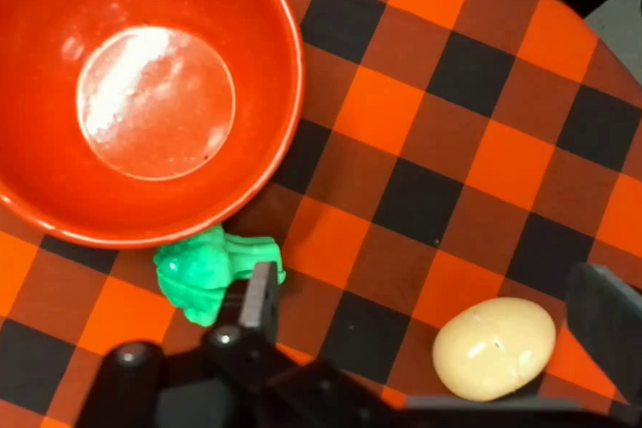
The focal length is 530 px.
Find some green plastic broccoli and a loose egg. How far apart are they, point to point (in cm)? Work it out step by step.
Green plastic broccoli: at (194, 271), depth ≈ 24.3 cm
Loose egg: at (494, 348), depth ≈ 25.0 cm
Difference across the image ≈ 14.4 cm
Depth difference = 25.0 − 24.3 = 0.7 cm
Straight-line distance = √(difference across the image² + depth difference²) = √(14.4² + 0.7²) = 14.4 cm
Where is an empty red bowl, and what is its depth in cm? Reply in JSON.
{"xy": [23, 105], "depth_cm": 27.1}
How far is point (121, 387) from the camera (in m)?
0.098
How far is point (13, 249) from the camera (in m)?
0.288
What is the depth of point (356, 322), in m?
0.292
